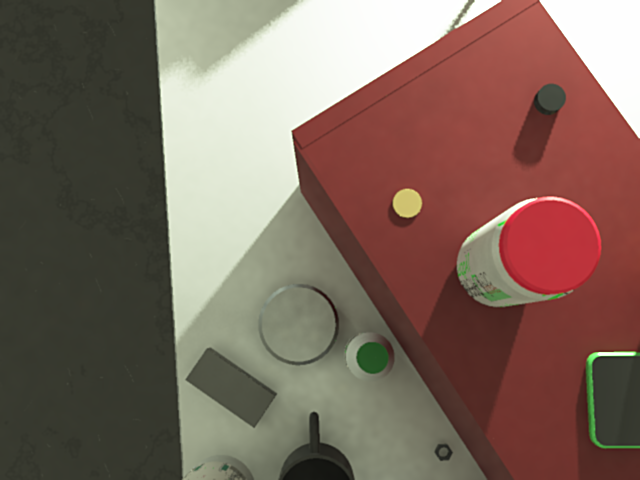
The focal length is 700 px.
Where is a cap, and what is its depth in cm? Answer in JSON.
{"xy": [549, 99], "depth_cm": 57.4}
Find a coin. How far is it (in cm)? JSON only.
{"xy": [407, 203], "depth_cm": 57.3}
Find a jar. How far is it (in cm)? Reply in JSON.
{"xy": [530, 253], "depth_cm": 42.6}
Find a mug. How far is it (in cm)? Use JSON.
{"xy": [316, 465], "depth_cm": 74.6}
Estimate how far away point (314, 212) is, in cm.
77.9
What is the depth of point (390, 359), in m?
0.686
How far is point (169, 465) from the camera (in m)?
1.410
